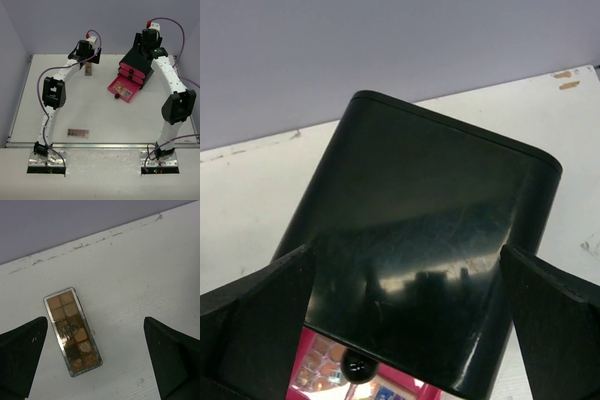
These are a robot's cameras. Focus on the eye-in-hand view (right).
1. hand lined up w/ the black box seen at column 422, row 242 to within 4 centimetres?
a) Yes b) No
b)
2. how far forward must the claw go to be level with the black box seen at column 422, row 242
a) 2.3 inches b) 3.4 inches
a)
